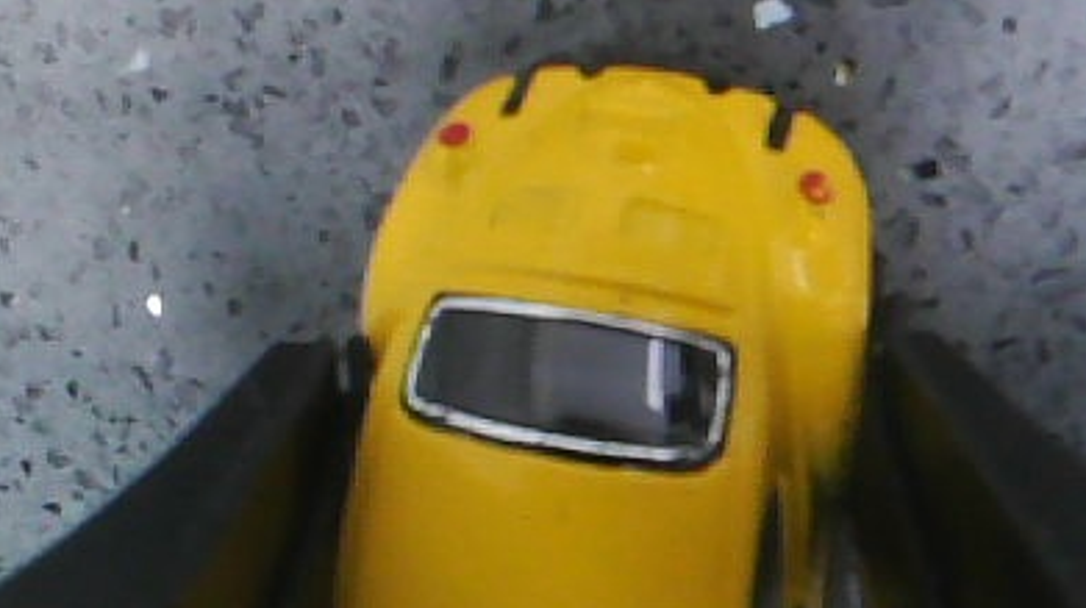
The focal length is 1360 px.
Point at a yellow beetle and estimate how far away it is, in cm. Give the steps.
Position in the image: (617, 284)
Edge pixels: (361, 441), (834, 486)
Size in pixels = sqrt((834 - 361)^2 + (486 - 441)^2) = 475 px
Actual size: about 3.9 cm
Distance = focal length * actual size / size in pixels = 1360 * 3.9 / 475 = 11.2 cm
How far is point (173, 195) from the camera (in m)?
0.15
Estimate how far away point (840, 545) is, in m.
0.12
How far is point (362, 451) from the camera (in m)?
0.11
